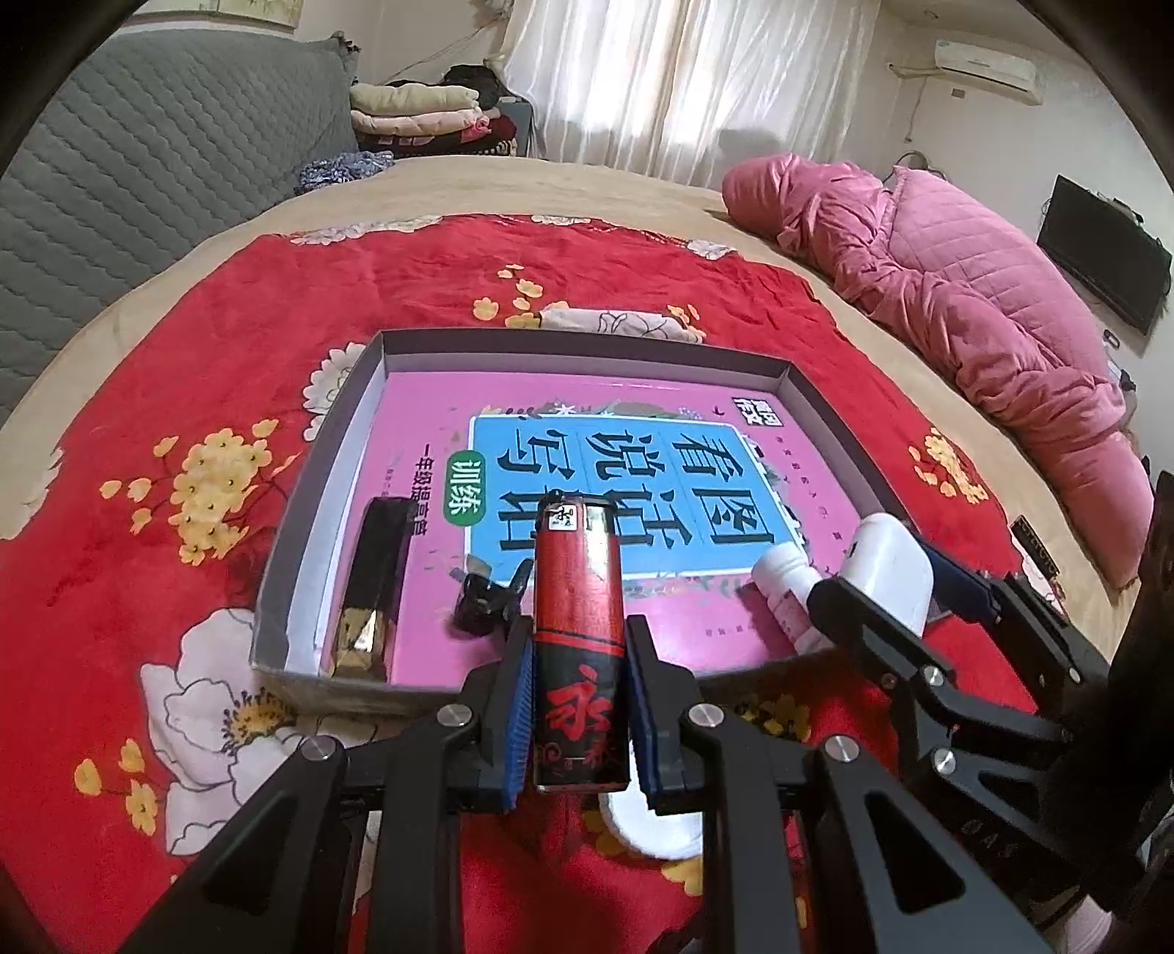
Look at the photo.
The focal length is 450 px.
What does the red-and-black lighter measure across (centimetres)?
2.2cm.
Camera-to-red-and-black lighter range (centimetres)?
10.2cm.
